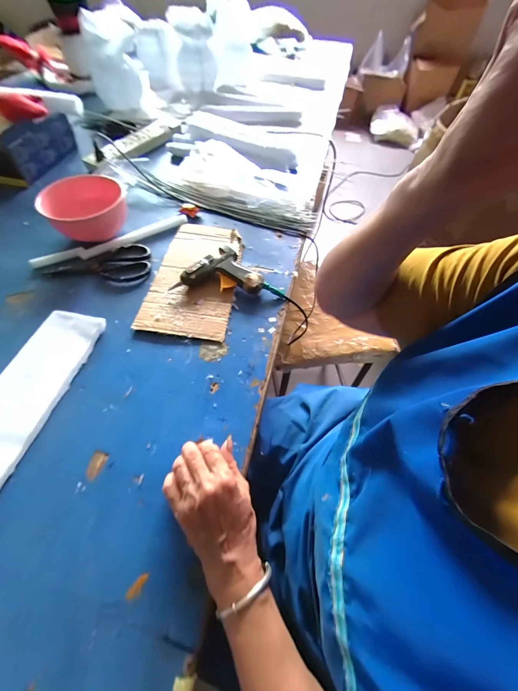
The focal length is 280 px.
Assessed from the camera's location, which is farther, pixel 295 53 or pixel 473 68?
pixel 473 68

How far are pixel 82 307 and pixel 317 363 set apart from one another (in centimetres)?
49.9

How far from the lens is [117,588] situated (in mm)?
276

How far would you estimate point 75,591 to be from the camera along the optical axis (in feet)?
0.898

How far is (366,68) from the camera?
5.702 ft

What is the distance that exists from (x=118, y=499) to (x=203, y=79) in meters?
1.218

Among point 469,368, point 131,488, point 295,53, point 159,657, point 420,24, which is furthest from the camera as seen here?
point 420,24

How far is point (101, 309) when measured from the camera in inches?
18.04

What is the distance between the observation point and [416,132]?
1.849 meters

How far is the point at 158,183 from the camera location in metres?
0.650

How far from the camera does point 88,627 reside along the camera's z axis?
10.31 inches

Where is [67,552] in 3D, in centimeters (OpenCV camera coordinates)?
(-20.0, 21.6, 29.0)

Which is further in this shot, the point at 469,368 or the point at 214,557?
the point at 214,557

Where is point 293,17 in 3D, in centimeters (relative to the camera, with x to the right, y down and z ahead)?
(14.3, -136.8, 115.9)

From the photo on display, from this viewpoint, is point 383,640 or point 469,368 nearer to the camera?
point 383,640

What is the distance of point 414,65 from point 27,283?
2358 millimetres

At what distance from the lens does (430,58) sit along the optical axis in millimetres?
1643

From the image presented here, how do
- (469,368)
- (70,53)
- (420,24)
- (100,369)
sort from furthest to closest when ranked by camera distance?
(420,24) → (70,53) → (100,369) → (469,368)

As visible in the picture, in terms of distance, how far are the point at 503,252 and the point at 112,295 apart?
0.514m

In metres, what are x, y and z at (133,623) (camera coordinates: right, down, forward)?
(-0.119, 0.262, 0.263)

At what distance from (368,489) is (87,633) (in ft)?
0.967

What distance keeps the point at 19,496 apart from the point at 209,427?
0.222 metres

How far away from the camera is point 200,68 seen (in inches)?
35.17
